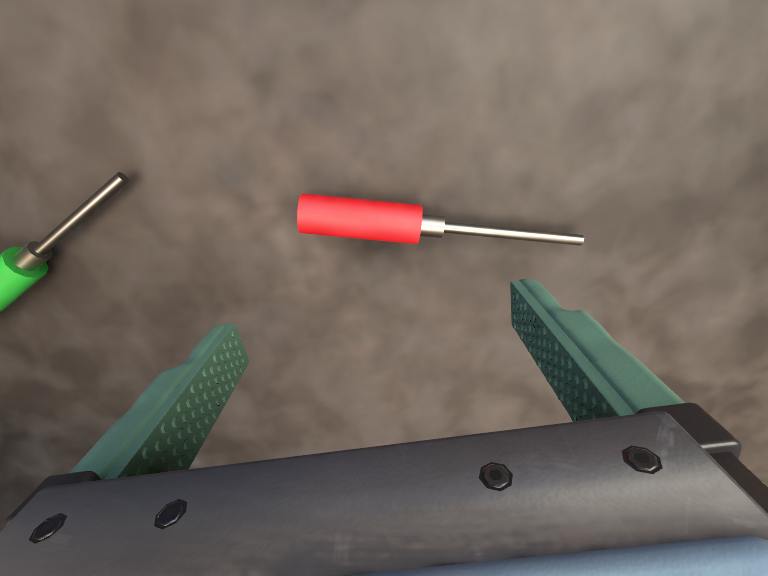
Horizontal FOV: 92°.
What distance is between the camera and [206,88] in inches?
9.67

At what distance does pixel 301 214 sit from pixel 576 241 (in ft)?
0.647

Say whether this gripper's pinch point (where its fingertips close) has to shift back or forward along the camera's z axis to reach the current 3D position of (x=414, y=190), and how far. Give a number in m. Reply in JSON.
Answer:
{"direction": "forward", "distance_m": 0.120}

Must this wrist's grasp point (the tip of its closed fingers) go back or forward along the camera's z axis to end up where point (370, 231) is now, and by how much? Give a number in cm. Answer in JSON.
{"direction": "forward", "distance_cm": 10.5}

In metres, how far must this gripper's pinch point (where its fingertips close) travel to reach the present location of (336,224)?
0.121

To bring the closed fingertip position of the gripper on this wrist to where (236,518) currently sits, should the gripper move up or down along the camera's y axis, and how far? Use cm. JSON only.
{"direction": "down", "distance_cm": 2.0}

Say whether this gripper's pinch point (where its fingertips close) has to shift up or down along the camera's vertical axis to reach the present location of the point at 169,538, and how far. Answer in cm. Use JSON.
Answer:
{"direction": "down", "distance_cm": 2.2}

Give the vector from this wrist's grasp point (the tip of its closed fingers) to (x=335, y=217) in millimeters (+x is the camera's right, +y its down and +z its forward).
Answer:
(-29, -63, 101)

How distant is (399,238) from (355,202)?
3.9 centimetres

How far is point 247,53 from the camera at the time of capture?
238mm

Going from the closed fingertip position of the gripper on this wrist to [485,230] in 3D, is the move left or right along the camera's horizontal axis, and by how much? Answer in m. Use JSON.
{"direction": "right", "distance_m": 0.077}

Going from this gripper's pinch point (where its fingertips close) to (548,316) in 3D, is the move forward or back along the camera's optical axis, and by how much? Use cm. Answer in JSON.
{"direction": "back", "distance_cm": 3.6}

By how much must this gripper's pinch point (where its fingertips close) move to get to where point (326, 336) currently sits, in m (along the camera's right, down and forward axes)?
(-0.046, 0.027, 0.170)

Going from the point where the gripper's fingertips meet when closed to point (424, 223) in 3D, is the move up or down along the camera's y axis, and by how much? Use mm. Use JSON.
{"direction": "up", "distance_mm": 60}

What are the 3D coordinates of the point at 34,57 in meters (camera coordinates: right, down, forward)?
(-0.225, -0.148, 0.239)

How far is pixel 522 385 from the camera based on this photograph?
0.342 m

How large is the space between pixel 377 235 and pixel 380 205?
0.068 ft

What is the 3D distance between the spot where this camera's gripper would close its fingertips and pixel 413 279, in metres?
0.152

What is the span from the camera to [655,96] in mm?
247

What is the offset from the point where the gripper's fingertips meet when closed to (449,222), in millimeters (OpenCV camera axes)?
(52, -62, 115)
